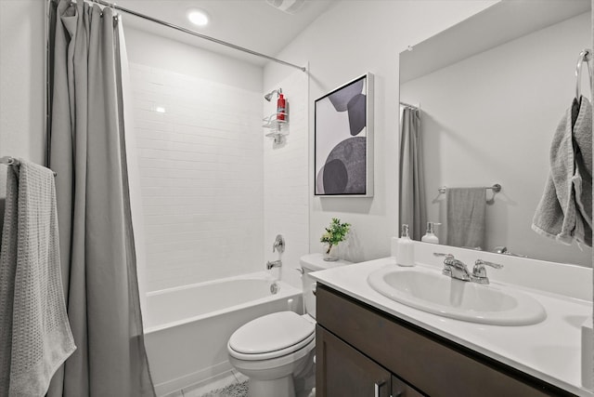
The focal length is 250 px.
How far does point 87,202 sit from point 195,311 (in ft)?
4.67

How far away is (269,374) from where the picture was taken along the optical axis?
1286 mm

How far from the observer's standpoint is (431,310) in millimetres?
725

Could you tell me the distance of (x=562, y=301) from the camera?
80 centimetres

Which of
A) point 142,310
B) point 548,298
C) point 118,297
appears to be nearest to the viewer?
point 548,298

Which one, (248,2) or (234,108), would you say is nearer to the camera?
(248,2)

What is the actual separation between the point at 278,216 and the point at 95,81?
166cm

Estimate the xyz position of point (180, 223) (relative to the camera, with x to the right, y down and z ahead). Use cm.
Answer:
(-106, 23, 231)

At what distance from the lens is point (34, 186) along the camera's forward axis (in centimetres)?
68

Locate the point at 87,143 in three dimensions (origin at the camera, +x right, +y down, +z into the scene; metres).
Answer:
(-1.05, -0.27, 1.28)

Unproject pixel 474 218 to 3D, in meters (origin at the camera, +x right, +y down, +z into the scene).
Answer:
(0.75, 0.08, 1.07)

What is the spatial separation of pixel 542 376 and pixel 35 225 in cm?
119

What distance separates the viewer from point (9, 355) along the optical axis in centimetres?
59

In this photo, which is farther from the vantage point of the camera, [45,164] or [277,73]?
[277,73]

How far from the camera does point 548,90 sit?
88cm

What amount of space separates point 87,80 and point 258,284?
199cm

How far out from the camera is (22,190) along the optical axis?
62 cm

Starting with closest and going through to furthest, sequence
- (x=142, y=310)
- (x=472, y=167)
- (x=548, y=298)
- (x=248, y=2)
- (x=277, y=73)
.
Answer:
(x=548, y=298) → (x=472, y=167) → (x=142, y=310) → (x=248, y=2) → (x=277, y=73)

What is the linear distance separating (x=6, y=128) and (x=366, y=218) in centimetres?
157

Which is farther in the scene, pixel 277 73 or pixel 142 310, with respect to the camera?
pixel 277 73

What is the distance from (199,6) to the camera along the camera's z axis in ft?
6.07

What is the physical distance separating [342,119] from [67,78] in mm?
1501

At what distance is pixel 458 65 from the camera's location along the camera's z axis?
3.69 feet
